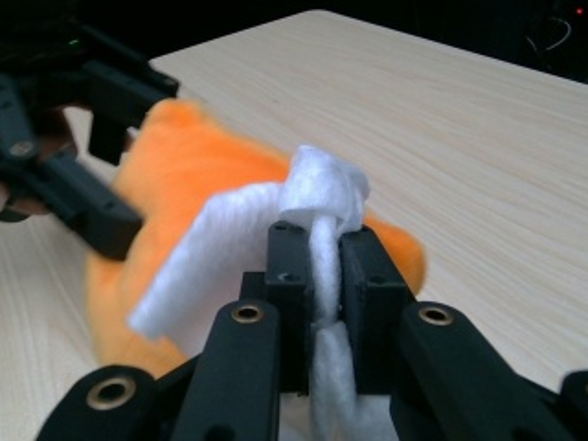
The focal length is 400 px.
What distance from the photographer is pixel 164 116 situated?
157mm

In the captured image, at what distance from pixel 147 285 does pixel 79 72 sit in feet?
0.453

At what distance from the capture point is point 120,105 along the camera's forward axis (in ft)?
0.611

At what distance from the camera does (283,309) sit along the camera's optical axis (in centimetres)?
7.4

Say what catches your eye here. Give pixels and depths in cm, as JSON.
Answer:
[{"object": "white wipe", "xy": [320, 197], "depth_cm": 9.7}]

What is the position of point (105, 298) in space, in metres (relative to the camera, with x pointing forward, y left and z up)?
(0.108, 0.052, -0.022)

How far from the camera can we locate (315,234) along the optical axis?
0.094m

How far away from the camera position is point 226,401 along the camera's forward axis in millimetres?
50

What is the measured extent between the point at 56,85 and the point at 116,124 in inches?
1.27

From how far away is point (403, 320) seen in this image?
69 mm

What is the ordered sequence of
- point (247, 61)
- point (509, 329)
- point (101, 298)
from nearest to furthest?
point (101, 298) → point (509, 329) → point (247, 61)

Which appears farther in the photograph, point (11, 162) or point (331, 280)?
point (11, 162)

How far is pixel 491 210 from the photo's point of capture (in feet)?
0.964

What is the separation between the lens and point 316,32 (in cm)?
59.5

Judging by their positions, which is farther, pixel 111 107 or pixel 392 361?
pixel 111 107

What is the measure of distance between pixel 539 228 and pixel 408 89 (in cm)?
22.6

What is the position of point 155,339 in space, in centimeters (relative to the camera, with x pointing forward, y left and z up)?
(9.4, 3.3, -2.8)

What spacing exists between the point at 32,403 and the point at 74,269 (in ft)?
0.302
